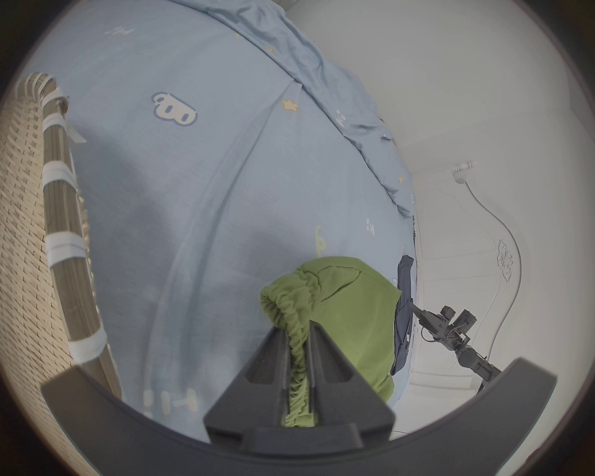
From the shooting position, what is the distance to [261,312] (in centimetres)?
14.1

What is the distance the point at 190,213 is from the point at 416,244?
1.166m

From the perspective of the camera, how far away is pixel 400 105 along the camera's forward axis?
93.7 centimetres

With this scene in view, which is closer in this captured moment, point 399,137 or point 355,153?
point 355,153

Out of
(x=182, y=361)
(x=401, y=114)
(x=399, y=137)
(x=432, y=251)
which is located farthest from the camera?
(x=399, y=137)

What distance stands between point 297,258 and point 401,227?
0.645 m

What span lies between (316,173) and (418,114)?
1.553 metres

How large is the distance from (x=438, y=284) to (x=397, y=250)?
0.538 m

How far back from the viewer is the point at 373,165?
45.3 cm

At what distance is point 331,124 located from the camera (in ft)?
1.080

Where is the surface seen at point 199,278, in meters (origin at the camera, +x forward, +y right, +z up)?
(0.109, -0.074, -0.030)

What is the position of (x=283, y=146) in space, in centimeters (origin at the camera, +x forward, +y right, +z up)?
(19.8, -1.9, 12.4)

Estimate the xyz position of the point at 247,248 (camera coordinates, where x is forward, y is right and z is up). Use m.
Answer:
(0.143, -0.045, -0.009)

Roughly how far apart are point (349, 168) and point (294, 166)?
0.188 meters

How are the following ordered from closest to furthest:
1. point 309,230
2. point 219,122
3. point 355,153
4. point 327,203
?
1. point 219,122
2. point 309,230
3. point 327,203
4. point 355,153

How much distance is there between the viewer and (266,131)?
181mm

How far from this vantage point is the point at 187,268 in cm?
10.3

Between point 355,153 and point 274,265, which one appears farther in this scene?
point 355,153

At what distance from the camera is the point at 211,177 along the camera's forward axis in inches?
4.99

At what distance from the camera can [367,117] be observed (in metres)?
0.395

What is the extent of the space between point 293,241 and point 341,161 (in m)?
0.235

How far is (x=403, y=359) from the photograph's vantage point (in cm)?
44.1

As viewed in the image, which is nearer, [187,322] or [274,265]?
[187,322]
